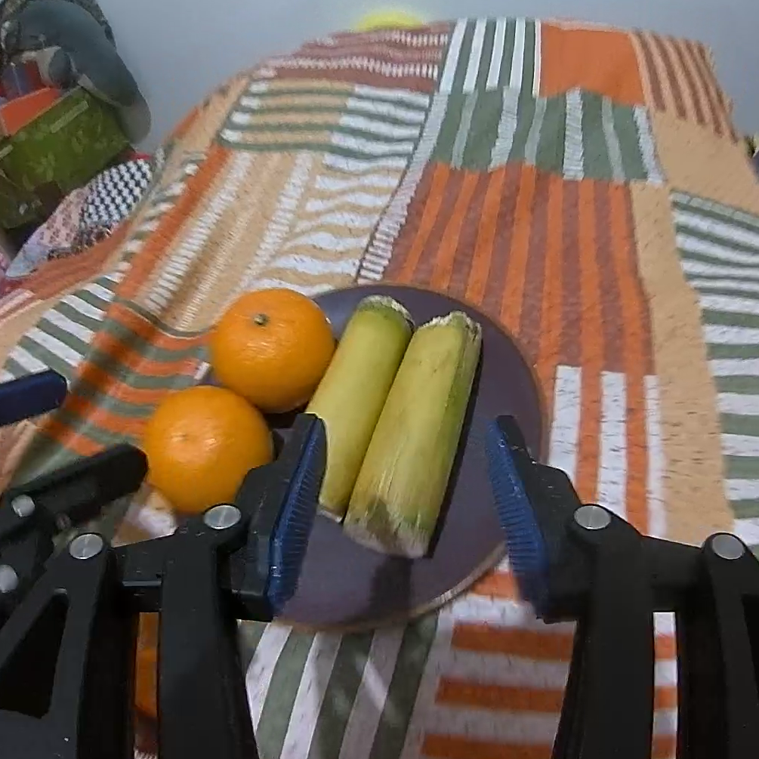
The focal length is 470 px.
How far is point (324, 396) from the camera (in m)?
0.215
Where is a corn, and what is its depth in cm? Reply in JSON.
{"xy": [397, 499], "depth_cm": 16.9}
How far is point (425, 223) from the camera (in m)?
0.326
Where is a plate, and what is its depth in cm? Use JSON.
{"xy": [350, 587], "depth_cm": 17.0}
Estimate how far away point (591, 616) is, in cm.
5.1
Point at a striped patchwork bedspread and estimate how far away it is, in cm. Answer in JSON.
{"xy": [565, 178], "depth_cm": 34.0}
